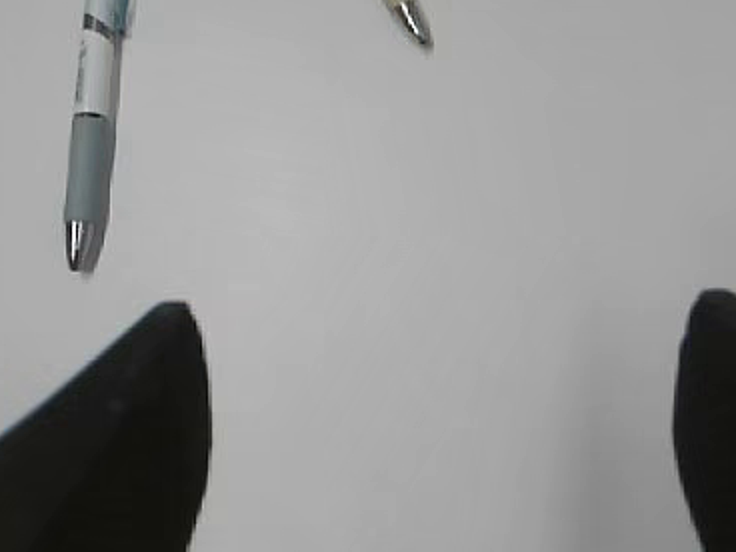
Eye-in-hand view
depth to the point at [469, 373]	0.320 m
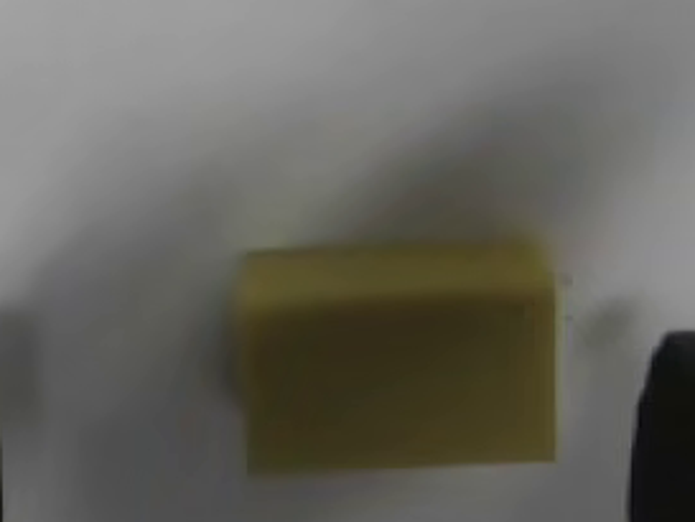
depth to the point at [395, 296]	0.123 m
